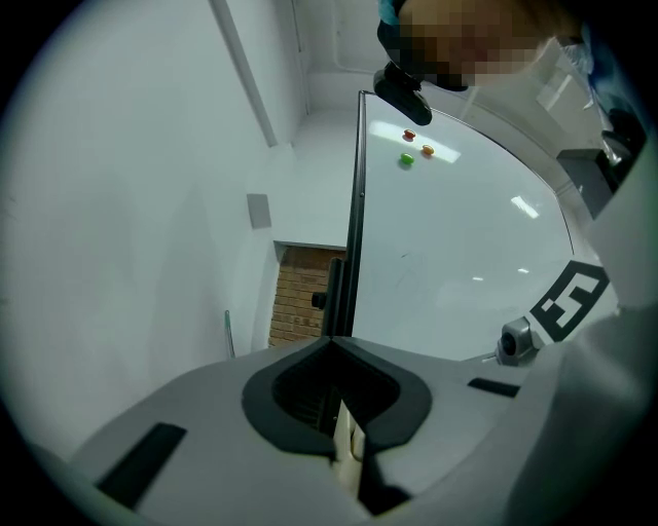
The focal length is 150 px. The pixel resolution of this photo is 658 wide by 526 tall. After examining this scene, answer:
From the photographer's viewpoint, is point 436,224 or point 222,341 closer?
point 436,224

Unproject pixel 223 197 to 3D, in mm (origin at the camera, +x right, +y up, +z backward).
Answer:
(-521, 323, -644)

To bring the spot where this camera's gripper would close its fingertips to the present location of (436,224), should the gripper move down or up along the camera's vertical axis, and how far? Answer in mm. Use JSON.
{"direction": "up", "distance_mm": 118}

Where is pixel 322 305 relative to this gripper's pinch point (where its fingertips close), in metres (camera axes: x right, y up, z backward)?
(-0.017, 0.001, -0.077)

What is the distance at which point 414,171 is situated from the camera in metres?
0.248

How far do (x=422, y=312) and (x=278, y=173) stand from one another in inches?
42.16

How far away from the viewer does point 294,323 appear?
1.007 metres

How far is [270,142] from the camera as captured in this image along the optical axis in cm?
91.8

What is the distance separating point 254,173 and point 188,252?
0.642 m

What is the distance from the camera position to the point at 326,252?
1.096m

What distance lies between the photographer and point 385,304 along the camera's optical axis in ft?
0.643

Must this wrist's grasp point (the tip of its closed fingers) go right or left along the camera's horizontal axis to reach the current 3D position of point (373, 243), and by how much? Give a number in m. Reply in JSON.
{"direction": "right", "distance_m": 0.054}

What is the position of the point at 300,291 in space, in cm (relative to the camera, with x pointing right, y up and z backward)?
(-20.0, -19.5, -104.9)

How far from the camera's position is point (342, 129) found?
1.203 meters

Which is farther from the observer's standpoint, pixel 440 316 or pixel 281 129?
pixel 281 129

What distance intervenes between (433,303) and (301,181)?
1153 millimetres

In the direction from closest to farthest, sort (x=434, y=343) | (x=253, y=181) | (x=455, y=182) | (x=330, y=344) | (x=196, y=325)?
1. (x=330, y=344)
2. (x=434, y=343)
3. (x=455, y=182)
4. (x=196, y=325)
5. (x=253, y=181)

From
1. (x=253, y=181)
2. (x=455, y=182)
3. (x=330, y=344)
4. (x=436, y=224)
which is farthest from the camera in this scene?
(x=253, y=181)

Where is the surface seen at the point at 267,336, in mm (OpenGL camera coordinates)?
(-430, -512, -979)

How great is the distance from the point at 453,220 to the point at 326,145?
1349 mm

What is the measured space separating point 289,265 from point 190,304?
0.663 metres

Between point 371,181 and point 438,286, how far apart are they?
0.650ft

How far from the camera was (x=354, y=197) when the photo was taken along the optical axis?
0.228 metres

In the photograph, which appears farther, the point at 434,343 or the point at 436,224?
the point at 436,224

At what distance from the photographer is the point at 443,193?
23.8 centimetres

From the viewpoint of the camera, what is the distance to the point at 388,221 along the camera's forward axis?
0.222m

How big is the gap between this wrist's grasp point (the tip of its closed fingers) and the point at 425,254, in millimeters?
182
